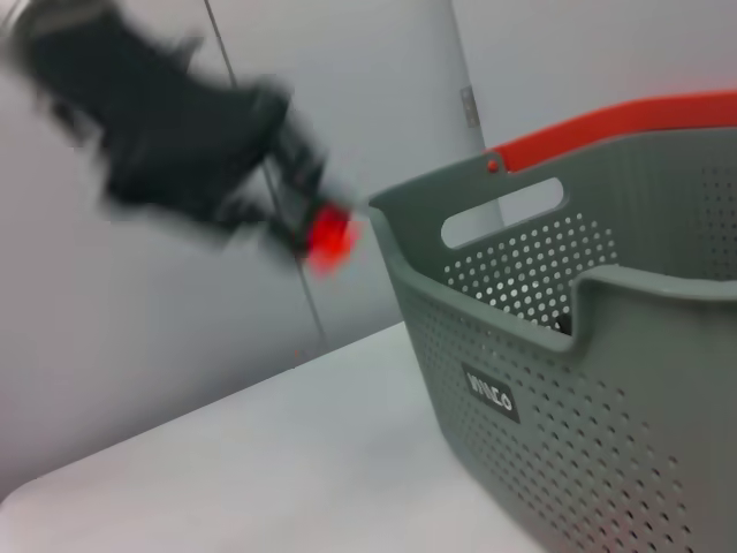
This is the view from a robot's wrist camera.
(1) Find the bin and give the pixel.
Solution: (575, 391)
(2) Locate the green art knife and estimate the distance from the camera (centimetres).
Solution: not in this picture
(3) How far back from the lens is the spot at (457, 186) in centimetres?
Solution: 52.9 cm
